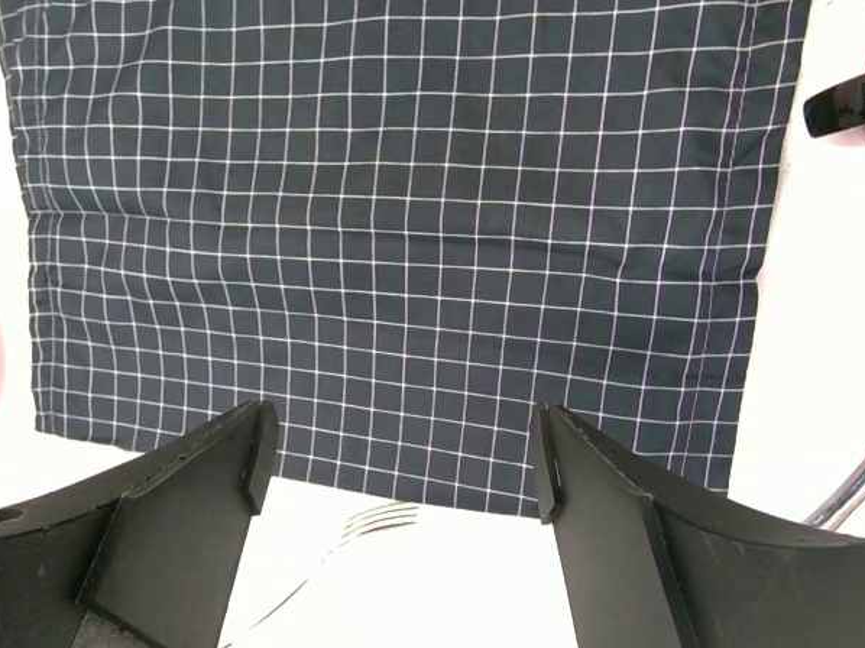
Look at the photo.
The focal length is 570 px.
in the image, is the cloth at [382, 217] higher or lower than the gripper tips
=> higher
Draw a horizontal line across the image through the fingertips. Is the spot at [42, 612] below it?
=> yes
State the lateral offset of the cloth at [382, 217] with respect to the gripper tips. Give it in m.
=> left by 0.016
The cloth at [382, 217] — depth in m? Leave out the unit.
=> 0.286
